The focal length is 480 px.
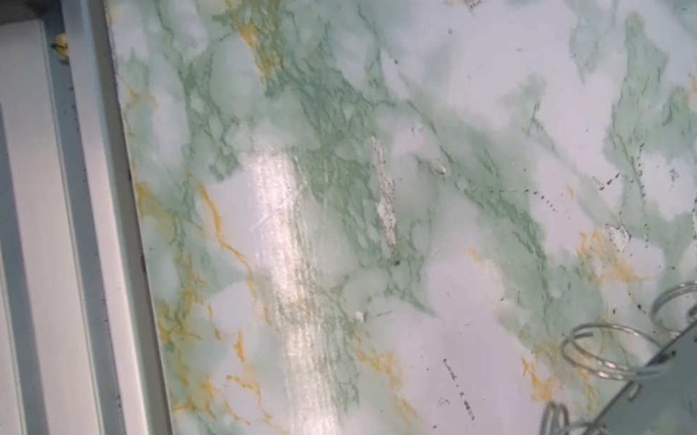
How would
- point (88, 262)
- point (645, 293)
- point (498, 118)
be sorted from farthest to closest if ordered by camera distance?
point (88, 262), point (498, 118), point (645, 293)

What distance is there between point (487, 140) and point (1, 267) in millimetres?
206

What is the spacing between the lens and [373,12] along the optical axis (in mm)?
234

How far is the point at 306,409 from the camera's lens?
21.0 centimetres

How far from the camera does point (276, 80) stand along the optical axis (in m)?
0.238

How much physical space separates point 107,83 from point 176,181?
0.049 m

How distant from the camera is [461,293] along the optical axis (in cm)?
20.2

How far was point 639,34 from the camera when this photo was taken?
0.204 m

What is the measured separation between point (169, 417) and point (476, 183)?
0.161 m

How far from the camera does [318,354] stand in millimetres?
213

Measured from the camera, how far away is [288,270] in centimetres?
22.2

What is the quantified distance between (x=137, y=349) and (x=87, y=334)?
2.0 cm

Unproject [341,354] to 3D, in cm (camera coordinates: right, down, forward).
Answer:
(-0.2, 5.5, 21.0)

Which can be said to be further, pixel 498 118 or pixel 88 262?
pixel 88 262

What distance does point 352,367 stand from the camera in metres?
0.208

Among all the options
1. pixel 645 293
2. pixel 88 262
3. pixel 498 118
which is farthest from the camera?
pixel 88 262

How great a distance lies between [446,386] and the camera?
7.73 inches

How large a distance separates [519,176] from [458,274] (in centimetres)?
4.9

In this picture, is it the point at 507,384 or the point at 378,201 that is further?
the point at 378,201

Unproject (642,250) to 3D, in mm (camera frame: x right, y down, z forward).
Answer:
(128, 12, 186)

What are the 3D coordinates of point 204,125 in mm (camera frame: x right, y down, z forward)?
(-56, -35, 241)

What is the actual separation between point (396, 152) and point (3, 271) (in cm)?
16.6

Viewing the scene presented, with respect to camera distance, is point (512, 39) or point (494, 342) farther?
point (512, 39)
